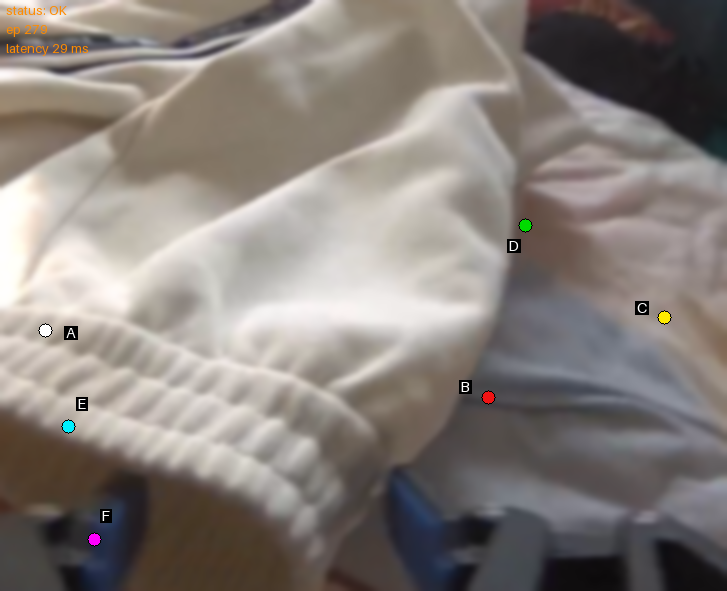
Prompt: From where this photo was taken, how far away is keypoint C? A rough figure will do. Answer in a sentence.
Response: Measured from the camera, keypoint C is 40 centimeters away.

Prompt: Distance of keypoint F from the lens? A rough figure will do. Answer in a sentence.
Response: The distance from the camera to keypoint F comes out to 9 centimeters.

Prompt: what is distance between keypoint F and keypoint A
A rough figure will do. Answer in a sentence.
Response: The distance separating keypoint F and keypoint A is roughly 6 centimeters.

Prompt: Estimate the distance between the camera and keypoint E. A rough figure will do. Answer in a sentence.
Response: Seen from the camera, keypoint E lies at a depth of 12 centimeters.

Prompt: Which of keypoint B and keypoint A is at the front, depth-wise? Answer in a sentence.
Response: Between keypoint A and keypoint B, the nearer to the camera turns out to be keypoint A.

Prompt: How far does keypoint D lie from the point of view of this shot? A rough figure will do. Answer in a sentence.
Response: The distance from the camera to keypoint D is 42 centimeters.

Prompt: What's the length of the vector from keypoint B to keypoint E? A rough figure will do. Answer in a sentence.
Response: The direct distance between keypoint B and keypoint E works out to 21 centimeters.

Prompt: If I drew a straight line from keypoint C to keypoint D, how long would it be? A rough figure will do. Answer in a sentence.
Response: As the crow flies, keypoint C to keypoint D is 11 centimeters.

